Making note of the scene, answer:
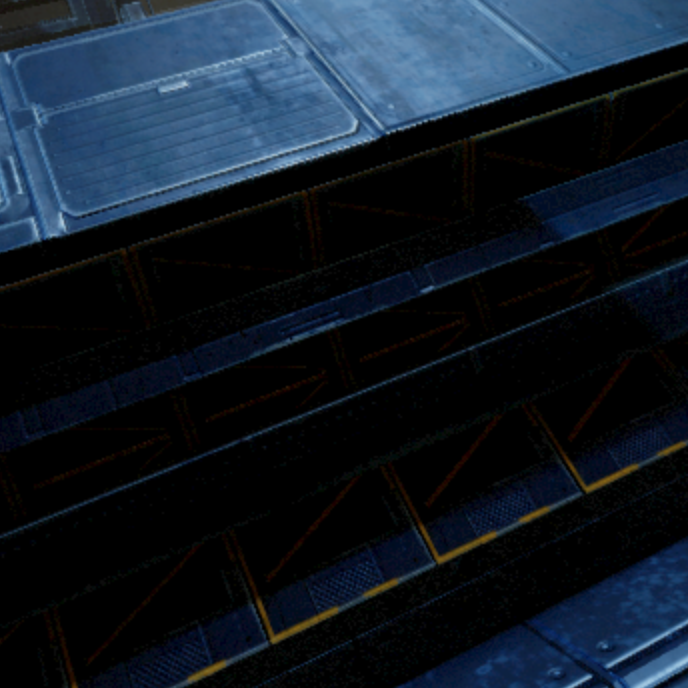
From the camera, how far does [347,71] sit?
2.03 m

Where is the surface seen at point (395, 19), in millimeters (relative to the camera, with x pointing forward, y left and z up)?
(2222, -163, 1132)

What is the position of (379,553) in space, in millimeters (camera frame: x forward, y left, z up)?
(1810, -83, -573)

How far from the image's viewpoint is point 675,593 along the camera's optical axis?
1850mm

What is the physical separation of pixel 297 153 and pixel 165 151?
0.38 meters

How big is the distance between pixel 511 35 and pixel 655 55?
455mm

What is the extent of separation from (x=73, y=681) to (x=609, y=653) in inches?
52.4

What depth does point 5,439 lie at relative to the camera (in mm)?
1470

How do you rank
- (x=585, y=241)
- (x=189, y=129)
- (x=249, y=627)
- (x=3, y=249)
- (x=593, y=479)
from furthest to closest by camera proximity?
(x=585, y=241) > (x=593, y=479) > (x=189, y=129) > (x=249, y=627) > (x=3, y=249)

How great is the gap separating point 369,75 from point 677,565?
1714 millimetres

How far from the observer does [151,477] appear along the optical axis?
1.58 meters

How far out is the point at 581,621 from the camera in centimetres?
184

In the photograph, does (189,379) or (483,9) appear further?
(483,9)

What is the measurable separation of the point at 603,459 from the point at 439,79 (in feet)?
4.15

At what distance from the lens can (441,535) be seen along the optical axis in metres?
1.86

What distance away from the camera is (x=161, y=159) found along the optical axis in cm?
175

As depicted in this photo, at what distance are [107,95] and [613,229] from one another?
5.62 feet

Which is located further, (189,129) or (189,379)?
(189,129)

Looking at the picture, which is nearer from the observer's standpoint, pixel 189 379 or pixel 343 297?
pixel 189 379

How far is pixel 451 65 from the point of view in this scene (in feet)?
6.82

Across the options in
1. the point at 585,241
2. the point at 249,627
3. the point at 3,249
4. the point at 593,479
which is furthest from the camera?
the point at 585,241

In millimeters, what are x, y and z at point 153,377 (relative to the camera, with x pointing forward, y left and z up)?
(1593, 497, -82)

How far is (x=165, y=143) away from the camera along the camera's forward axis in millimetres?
1791
